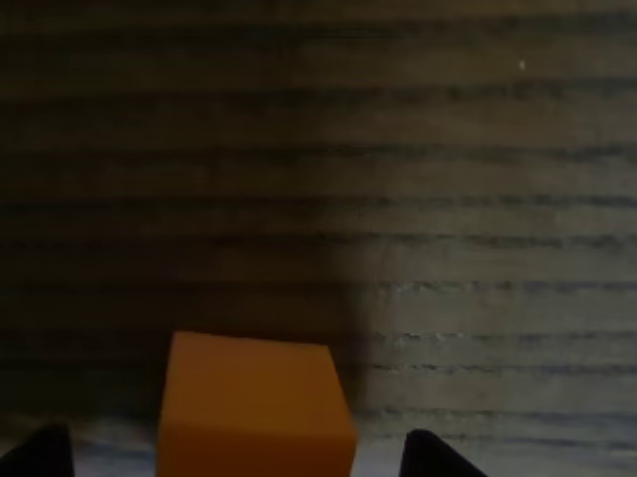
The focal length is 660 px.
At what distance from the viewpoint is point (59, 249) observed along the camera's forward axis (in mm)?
103

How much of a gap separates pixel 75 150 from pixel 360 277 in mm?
51

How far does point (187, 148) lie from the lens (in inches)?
4.01

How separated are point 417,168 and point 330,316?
0.093 feet

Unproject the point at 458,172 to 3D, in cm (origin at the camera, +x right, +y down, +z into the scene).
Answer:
(2.2, -1.1, 11.1)

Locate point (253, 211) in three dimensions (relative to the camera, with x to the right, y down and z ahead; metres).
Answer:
(-0.011, -0.004, 0.106)

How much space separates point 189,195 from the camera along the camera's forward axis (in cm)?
10.4

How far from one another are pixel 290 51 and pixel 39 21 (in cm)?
3.8

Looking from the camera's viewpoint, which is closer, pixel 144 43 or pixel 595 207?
pixel 144 43

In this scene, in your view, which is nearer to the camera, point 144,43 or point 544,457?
point 144,43

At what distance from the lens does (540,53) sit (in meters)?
0.11

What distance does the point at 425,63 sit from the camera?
0.10 meters

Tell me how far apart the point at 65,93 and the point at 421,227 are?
6.2 centimetres

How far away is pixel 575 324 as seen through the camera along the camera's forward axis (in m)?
0.12

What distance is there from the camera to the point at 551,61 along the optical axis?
108 millimetres

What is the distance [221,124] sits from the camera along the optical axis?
0.10m

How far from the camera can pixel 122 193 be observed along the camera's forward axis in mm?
102

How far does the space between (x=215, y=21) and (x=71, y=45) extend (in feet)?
0.07

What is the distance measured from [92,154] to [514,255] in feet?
0.24

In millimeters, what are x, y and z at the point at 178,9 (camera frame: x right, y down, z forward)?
(-21, -35, 96)
